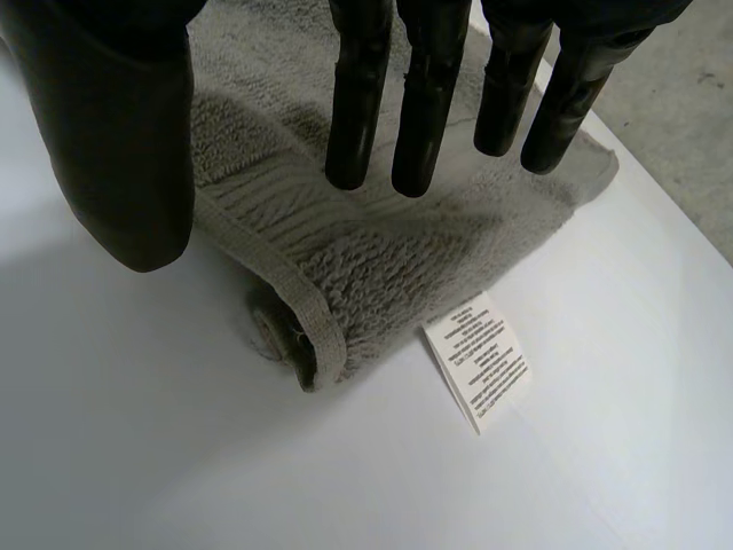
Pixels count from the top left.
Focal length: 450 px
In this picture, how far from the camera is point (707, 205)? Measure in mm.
Looks like 559 millimetres.
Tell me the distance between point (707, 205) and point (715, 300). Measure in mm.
My estimate is 172 millimetres.
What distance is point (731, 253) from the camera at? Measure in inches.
About 22.2 inches from the camera.
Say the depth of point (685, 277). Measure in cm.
I'd say 44.5 centimetres.
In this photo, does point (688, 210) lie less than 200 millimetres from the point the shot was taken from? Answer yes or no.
No
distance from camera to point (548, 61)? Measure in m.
Point (548, 61) sits about 0.590 metres away.
